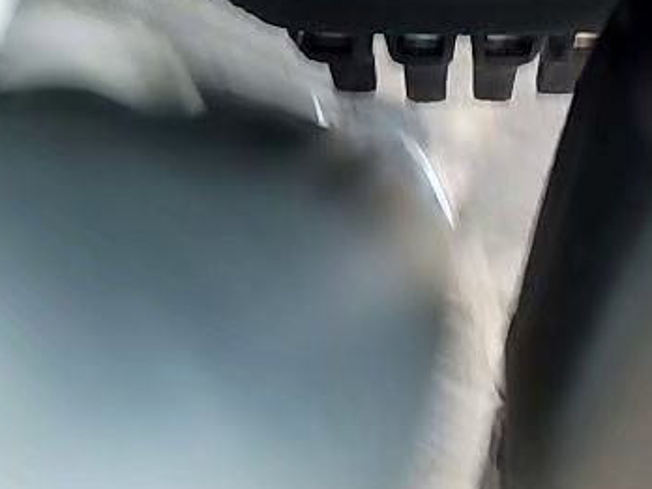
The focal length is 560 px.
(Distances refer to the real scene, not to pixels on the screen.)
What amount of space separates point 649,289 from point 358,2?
0.135 ft

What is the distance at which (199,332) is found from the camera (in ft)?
0.368

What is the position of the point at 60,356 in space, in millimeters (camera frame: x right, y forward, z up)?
(-44, 110, -19)

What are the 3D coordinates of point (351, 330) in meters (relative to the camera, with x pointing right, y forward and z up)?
(0.006, 0.118, -0.018)

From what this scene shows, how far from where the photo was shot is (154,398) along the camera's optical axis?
0.110 m

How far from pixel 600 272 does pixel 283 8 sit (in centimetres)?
4.7

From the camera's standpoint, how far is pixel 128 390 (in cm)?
11.0

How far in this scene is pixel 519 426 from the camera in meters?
0.060

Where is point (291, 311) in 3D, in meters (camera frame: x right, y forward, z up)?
(-0.006, 0.115, -0.013)

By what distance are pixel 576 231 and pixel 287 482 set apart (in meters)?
0.081

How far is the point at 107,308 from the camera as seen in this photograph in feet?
0.368

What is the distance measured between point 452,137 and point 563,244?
1.714 feet

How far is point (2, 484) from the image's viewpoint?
0.349 feet

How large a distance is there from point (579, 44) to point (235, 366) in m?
0.083

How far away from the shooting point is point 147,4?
0.567 meters

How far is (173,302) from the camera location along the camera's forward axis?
4.44 inches

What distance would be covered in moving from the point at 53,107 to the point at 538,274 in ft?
0.347

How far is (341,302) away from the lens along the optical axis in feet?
0.390
